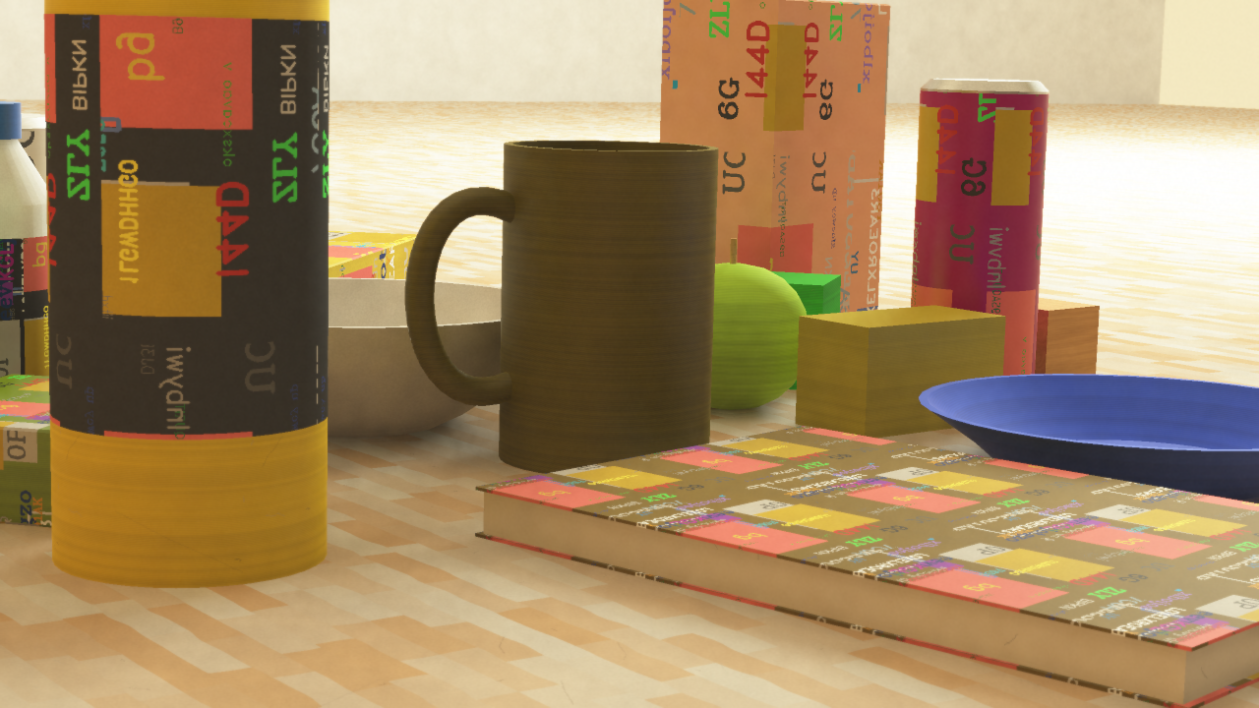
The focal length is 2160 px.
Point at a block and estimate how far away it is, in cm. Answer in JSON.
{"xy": [889, 366], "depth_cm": 81.8}
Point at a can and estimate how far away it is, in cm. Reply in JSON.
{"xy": [982, 204], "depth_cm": 88.1}
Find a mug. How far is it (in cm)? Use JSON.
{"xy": [587, 300], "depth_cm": 72.3}
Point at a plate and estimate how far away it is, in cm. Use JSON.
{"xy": [1114, 422], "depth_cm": 81.3}
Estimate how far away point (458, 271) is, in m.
1.36
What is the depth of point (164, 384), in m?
0.57
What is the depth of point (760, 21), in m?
0.96
